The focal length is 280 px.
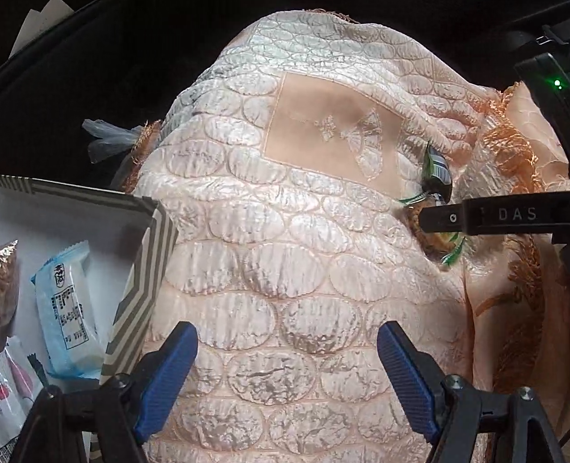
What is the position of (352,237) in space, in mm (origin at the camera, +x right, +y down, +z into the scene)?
(44, 4, 174)

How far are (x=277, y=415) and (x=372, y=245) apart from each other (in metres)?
0.12

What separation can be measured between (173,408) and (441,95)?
1.289ft

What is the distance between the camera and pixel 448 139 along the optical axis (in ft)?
0.89

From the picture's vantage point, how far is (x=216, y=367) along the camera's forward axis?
11.9 centimetres

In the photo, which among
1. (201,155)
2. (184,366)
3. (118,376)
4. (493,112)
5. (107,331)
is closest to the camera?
(118,376)

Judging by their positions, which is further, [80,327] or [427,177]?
[427,177]

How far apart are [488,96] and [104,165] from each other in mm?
562

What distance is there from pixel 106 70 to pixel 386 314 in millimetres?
464

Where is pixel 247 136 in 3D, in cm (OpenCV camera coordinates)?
(-2.8, -7.1, 19.5)

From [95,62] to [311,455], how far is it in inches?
18.64

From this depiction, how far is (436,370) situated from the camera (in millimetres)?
72

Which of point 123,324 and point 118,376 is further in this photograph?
point 123,324

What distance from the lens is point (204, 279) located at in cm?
14.0

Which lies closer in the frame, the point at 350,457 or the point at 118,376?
the point at 118,376

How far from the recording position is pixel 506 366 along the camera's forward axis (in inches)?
4.55

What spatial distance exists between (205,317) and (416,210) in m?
0.19

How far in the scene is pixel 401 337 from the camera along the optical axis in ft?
0.30

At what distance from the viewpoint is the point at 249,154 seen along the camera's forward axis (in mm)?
189

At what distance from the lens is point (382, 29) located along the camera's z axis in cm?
29.2

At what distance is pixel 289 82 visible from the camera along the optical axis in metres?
0.21

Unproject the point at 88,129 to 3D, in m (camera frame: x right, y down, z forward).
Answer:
(-0.285, -0.154, 0.306)

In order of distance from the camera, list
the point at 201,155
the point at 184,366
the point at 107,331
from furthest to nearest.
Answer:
the point at 201,155 > the point at 107,331 > the point at 184,366
